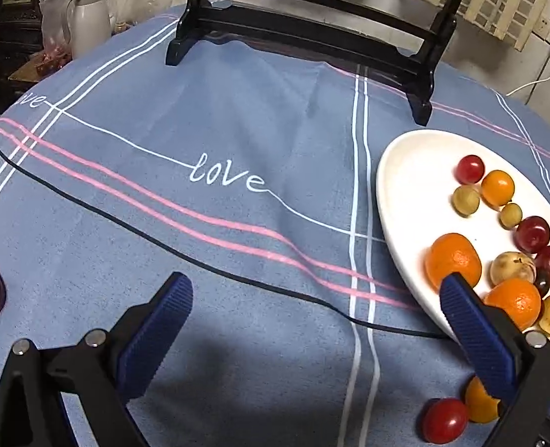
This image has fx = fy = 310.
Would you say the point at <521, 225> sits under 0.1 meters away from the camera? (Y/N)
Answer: N.
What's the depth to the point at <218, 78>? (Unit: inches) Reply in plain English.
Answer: The point at <218, 78> is at a depth of 12.6 inches.
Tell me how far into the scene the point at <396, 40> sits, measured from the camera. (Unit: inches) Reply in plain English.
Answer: Seen from the camera, the point at <396, 40> lies at a depth of 33.8 inches.
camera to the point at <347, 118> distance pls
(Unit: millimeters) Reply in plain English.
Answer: From the viewpoint of this photo, the point at <347, 118> is 319 millimeters away.
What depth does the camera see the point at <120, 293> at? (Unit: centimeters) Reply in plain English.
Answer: The point at <120, 293> lies at roughly 16.8 centimeters from the camera.
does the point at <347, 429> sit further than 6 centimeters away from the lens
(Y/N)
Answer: Y.
